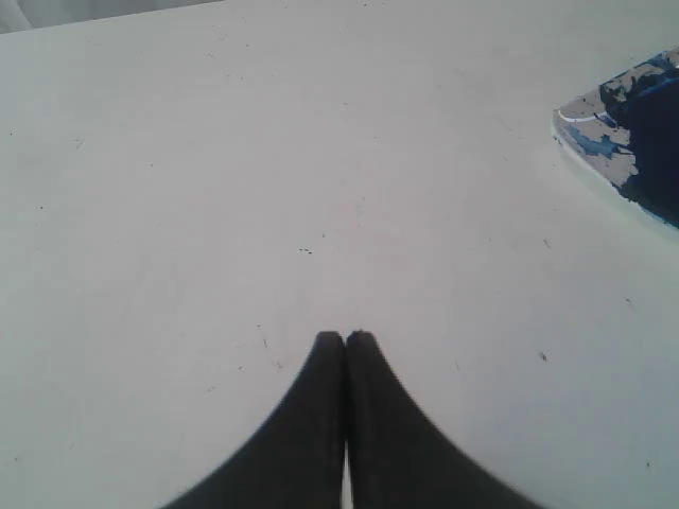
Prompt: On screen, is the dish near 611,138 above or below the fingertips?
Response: above

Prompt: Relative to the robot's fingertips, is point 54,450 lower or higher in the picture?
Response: lower

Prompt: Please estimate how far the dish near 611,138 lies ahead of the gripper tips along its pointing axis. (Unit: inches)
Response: 9.4 in

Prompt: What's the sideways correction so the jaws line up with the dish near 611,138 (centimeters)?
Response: right by 17.5 cm

